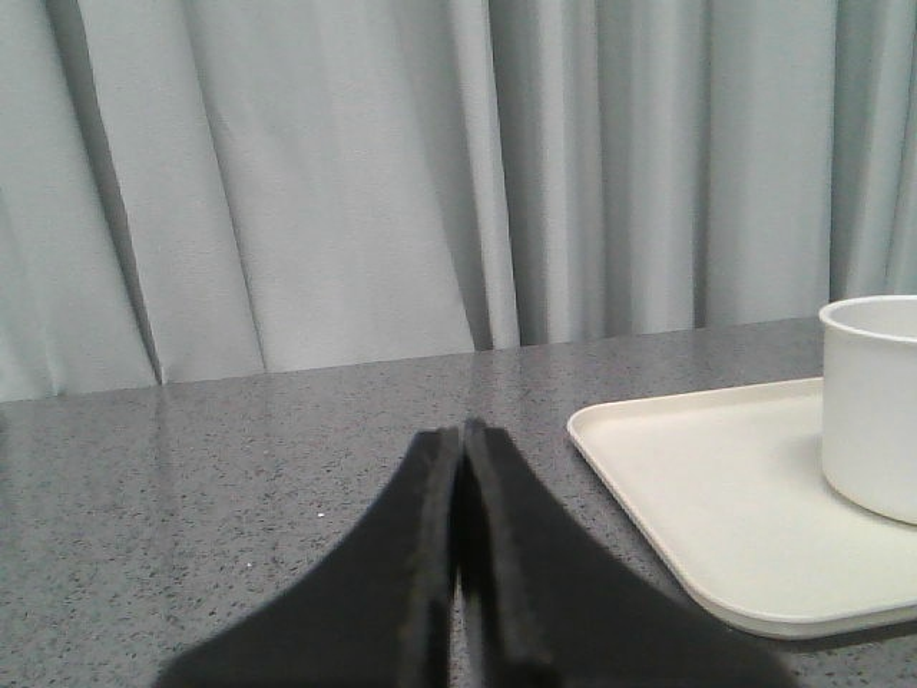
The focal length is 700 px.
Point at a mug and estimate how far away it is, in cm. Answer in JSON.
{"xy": [874, 402], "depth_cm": 30.7}
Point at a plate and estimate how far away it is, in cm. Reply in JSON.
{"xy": [717, 488], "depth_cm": 36.1}
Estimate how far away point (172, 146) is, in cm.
56.6
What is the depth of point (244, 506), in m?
0.386
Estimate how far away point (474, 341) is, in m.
0.664
